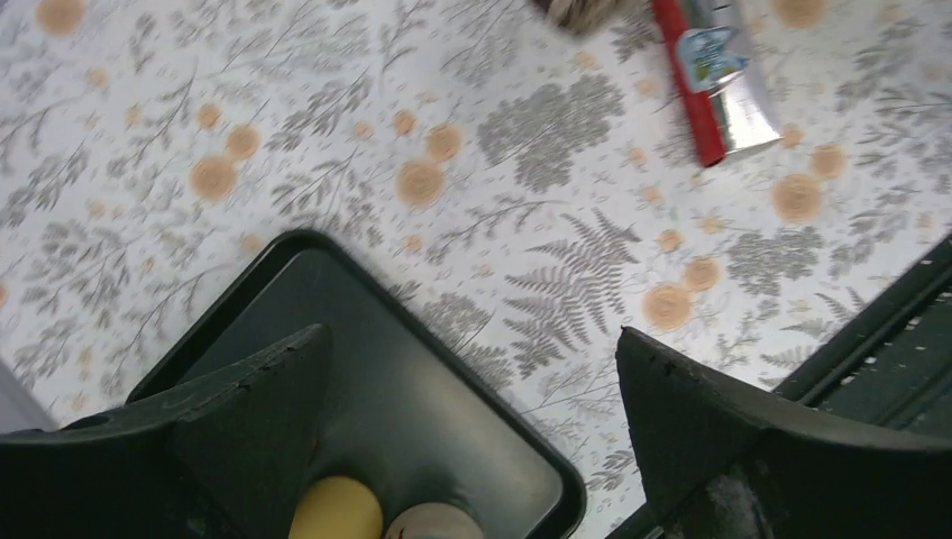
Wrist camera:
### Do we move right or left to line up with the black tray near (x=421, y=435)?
left

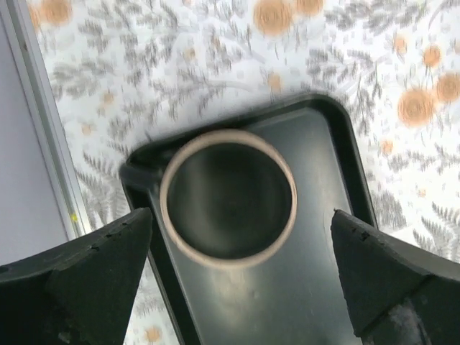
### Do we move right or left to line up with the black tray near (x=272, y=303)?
right

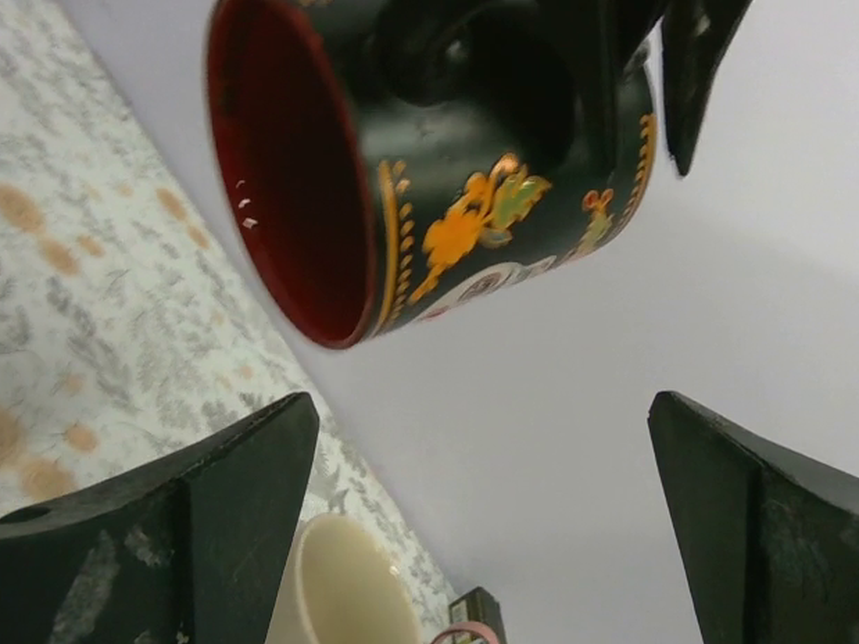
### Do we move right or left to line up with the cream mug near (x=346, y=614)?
left

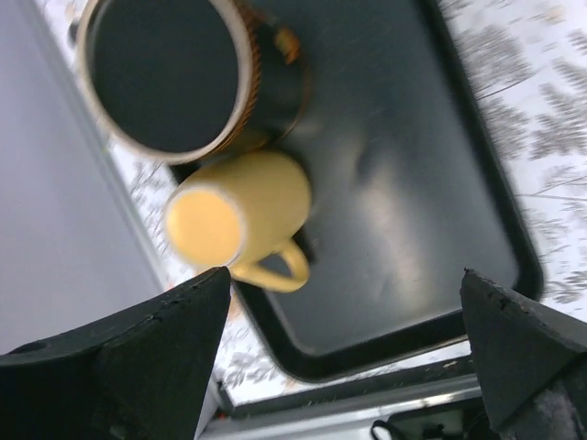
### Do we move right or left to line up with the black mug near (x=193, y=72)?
left

